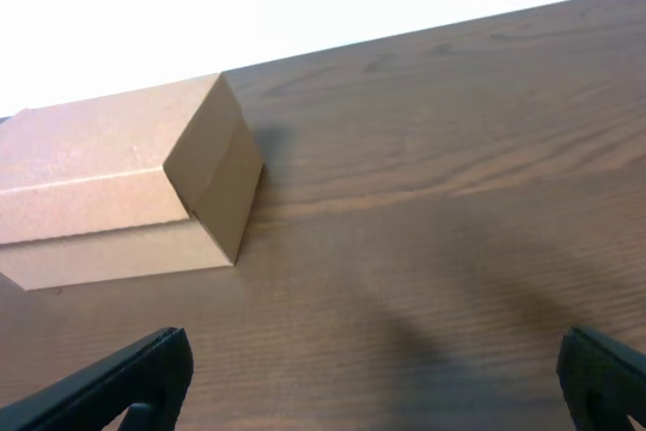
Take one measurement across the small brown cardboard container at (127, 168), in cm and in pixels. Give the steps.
Real size ~ 15.3 cm
Opposite edges: (113, 95), (134, 275)
Size in pixels = sqrt((134 - 113)**2 + (275 - 95)**2) = 181 px
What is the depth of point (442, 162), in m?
0.352
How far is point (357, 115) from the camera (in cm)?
43.2
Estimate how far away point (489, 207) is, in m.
0.303
